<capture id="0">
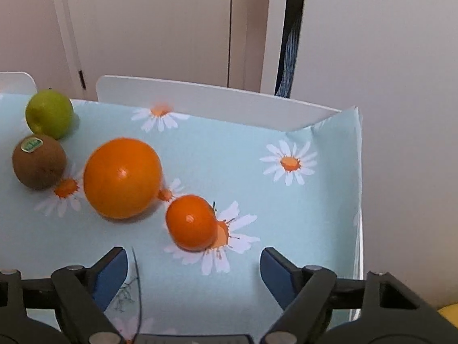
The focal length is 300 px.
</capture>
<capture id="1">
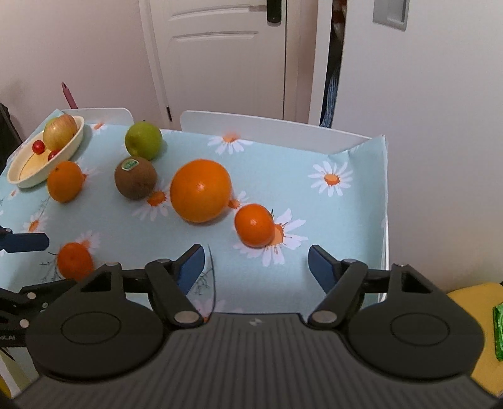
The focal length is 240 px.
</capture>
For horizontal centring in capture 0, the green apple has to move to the right.
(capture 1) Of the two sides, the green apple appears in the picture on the left.
